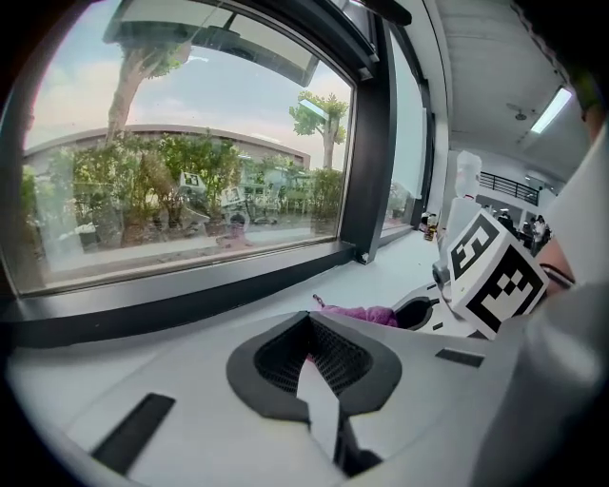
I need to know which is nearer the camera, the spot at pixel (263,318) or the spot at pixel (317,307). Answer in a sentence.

The spot at pixel (263,318) is closer to the camera.

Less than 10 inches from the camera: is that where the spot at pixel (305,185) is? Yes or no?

no

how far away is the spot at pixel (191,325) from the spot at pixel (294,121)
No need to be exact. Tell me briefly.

17 inches

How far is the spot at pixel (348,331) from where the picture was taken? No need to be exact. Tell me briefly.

Close to 3 inches.

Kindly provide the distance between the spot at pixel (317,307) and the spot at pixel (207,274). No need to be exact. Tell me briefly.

Close to 8 inches.

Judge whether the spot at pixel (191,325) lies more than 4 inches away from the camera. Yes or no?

yes

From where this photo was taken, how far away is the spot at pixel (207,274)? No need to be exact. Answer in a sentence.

It's 8 inches away.

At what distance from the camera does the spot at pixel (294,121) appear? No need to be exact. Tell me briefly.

Roughly 11 inches.

